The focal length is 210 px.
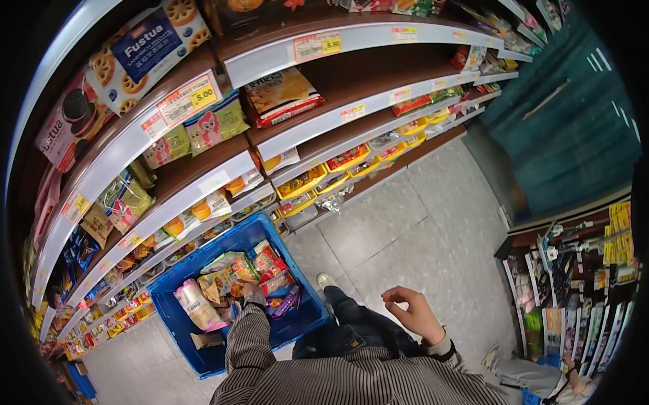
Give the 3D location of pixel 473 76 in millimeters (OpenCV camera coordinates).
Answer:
(574, -498, 550)

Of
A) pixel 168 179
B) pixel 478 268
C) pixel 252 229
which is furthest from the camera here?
pixel 478 268

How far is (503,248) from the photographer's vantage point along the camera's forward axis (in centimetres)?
138.3

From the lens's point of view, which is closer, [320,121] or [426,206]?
[320,121]

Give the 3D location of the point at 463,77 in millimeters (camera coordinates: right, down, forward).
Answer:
(490, -448, 527)

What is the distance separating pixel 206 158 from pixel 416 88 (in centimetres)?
53.5

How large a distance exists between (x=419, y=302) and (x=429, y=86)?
0.556 metres

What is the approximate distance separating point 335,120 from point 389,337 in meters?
0.512

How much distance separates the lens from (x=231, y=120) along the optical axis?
338mm

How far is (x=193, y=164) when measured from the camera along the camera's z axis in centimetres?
35.4

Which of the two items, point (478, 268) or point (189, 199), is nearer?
point (189, 199)

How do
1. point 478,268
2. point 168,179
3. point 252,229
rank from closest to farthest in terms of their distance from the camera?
point 168,179 → point 252,229 → point 478,268

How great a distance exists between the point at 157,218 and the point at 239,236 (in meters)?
0.491

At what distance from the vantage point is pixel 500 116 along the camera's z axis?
118.4 centimetres

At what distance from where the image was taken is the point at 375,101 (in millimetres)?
438

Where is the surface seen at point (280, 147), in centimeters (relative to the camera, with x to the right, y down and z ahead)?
(-8.7, -11.0, 40.8)

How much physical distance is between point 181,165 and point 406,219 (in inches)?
56.63

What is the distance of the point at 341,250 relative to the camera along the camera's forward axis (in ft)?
4.450

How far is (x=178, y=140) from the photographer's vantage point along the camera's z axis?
12.78 inches

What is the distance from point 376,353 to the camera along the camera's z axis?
341mm

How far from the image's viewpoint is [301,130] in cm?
40.4

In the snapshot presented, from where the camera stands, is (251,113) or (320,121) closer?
(251,113)

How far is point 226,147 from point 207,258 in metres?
0.501
